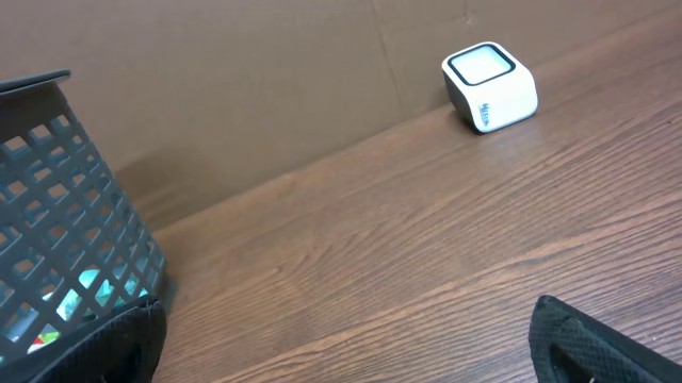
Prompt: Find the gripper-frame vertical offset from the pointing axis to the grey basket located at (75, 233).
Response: down by 3.4 inches

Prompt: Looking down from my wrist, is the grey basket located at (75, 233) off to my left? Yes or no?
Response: yes

